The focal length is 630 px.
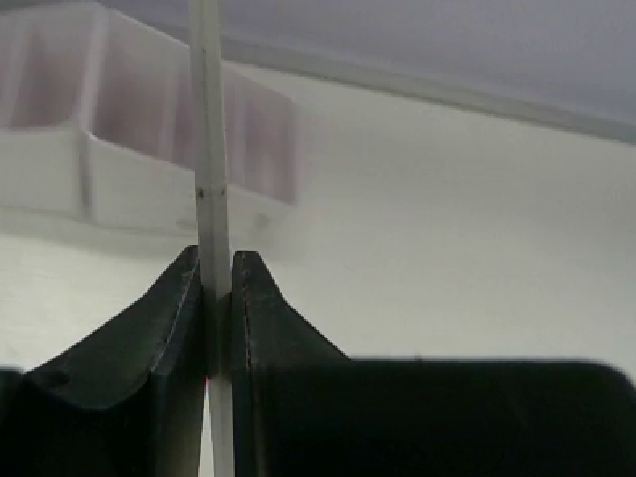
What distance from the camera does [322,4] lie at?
53.6cm

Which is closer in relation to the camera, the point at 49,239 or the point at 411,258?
the point at 49,239

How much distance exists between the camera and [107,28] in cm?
37.6

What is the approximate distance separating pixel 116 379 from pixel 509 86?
0.62 m

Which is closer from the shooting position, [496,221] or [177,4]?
[177,4]

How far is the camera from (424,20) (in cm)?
55.1

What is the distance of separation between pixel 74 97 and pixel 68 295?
0.14 meters

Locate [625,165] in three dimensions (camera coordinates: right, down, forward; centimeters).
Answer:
(30.3, -7.4, 65.2)

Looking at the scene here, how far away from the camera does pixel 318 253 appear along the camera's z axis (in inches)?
20.14

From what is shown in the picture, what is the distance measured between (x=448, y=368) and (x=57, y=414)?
2.7 cm

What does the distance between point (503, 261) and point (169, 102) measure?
31.5 cm

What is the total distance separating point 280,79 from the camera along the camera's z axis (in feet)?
1.87

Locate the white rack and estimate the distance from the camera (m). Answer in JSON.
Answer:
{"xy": [28, 161], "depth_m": 0.371}

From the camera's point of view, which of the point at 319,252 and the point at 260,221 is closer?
the point at 260,221

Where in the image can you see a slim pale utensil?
(205, 36)

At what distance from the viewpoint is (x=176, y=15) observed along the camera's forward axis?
55.0 cm

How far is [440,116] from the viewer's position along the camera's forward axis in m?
0.61

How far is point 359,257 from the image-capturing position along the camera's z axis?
1.711ft

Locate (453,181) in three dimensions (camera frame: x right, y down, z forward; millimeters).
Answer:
(120, -52, 580)
